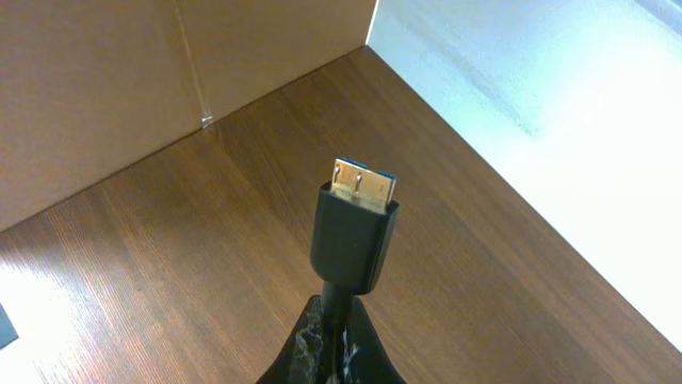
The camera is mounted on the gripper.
How far from the camera would you say the spot at (516, 283) is? No need to be exact. Don't use digits.
sixty-three centimetres
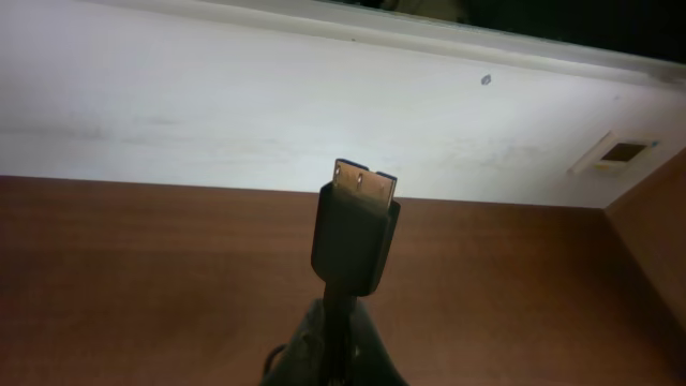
How far from the camera would you say the spot at (644, 231) is? No need to be exact. Don't use digits.
eighty-six centimetres
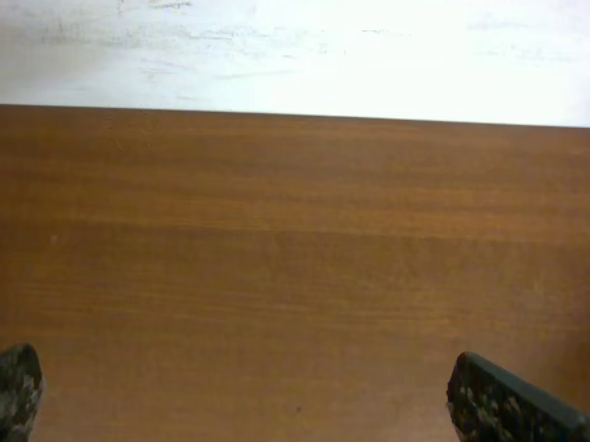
How far from the camera would you say the spot at (457, 272) is? No need to be exact. Don't use digits.
forty-nine centimetres
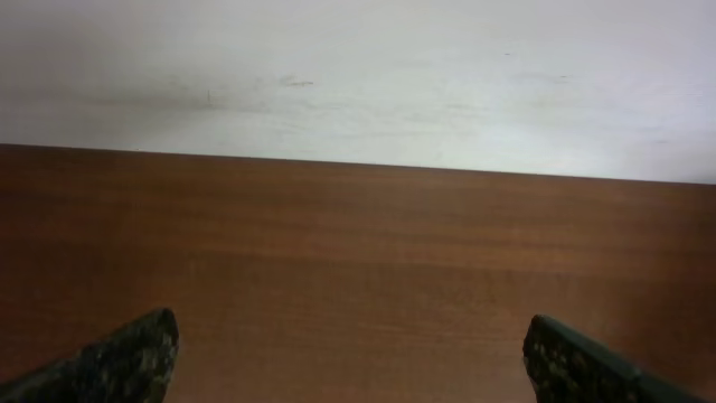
How far from the camera would you say the spot at (616, 71) is? No need to be exact. Don't use digits.
thirty-five centimetres
